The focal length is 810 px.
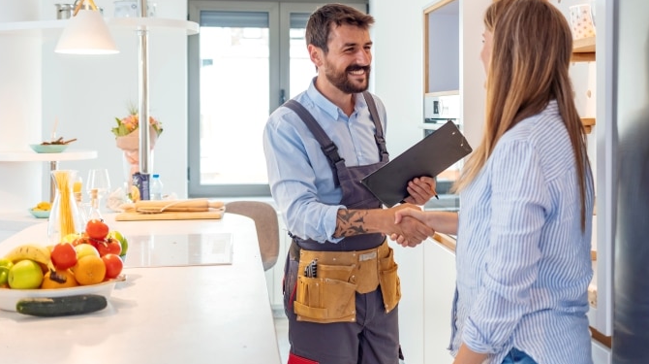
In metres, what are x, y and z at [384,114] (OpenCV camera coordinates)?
(0.20, -0.23, 2.78)

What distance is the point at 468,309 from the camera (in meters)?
1.67

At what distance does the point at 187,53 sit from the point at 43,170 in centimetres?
125

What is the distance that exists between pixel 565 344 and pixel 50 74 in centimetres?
466

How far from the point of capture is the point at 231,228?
2997 millimetres

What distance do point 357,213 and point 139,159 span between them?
2128mm

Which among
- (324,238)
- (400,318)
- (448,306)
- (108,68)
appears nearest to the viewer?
(324,238)

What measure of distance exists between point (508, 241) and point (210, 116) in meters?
4.55

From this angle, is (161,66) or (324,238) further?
(161,66)

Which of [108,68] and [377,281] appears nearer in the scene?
[377,281]

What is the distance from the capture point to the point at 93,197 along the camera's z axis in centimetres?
281

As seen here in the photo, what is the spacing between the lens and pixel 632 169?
1604mm

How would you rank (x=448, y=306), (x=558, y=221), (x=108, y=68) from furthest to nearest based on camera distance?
(x=108, y=68) > (x=448, y=306) > (x=558, y=221)

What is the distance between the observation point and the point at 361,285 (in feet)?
7.94

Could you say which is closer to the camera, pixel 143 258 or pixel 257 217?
pixel 143 258

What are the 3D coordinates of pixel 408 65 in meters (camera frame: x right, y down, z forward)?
(0.57, -0.79, 5.52)

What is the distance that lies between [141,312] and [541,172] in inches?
34.6

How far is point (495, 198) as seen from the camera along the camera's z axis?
1494 millimetres

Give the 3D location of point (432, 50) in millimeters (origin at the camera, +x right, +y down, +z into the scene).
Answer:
(575, -697, 4313)

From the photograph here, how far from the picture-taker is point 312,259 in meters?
2.44

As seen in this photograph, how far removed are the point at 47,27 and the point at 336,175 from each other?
2.35m

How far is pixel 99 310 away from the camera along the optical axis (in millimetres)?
1744

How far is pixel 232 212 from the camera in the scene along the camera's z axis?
4.35 meters
